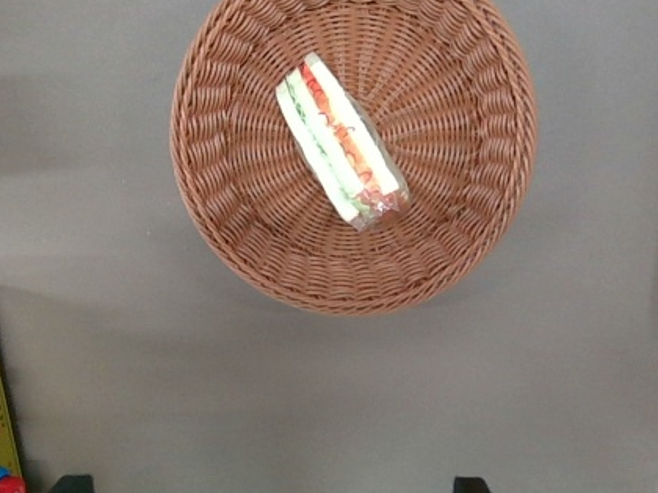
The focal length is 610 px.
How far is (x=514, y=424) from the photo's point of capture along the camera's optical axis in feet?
2.02

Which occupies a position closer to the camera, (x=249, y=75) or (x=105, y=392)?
(x=249, y=75)

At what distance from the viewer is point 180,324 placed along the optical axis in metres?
0.60

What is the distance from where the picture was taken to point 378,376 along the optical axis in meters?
0.61

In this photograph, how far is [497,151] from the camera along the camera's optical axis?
51.2 cm

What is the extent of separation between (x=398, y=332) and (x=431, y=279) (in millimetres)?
92

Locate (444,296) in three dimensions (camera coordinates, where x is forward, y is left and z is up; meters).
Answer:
(0.582, -0.110, -0.049)

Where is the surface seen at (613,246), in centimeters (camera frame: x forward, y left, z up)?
(56.3, -26.2, -0.1)

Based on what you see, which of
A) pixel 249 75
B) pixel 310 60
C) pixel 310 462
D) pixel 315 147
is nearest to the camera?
pixel 315 147

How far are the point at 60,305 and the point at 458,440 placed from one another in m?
0.43

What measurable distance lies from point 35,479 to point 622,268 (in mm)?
657

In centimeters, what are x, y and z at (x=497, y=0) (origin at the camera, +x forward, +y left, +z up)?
(51.4, -13.8, 20.1)

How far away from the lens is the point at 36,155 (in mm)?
564

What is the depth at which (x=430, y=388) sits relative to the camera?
23.95 inches

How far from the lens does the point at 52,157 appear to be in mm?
564

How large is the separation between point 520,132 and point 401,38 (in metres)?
0.12

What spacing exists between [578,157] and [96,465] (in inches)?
23.00

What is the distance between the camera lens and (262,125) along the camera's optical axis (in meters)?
0.54

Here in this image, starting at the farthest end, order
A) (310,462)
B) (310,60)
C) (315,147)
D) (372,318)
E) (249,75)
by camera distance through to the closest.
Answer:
1. (310,462)
2. (372,318)
3. (249,75)
4. (310,60)
5. (315,147)

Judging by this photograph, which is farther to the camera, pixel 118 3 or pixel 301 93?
pixel 118 3

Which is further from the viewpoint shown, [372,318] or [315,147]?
[372,318]

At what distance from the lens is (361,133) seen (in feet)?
1.48

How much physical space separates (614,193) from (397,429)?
311 millimetres
